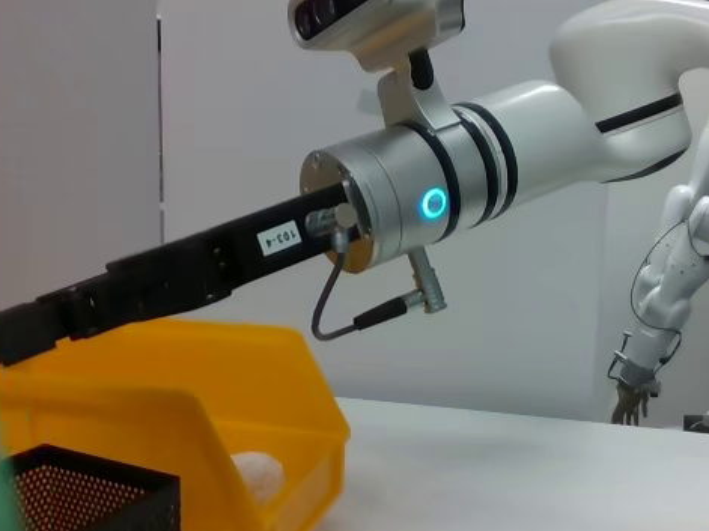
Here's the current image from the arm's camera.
Give the depth of the surface at (5, 408) relative to the camera. Report lengths in cm. 45.2
Give the depth of the surface at (291, 333) relative to the camera. Report lengths in cm. 54.6
Give the depth of the surface at (673, 406) relative to the camera. Report lengths in cm. 245.9
Give the depth of the surface at (109, 94) relative to the camera. Report lengths in cm. 84.4
Give the depth of the surface at (169, 351) relative to the camera. Report lengths in cm. 56.8
Give the depth of the surface at (217, 68) relative to the camera. Report lengths in cm. 83.9
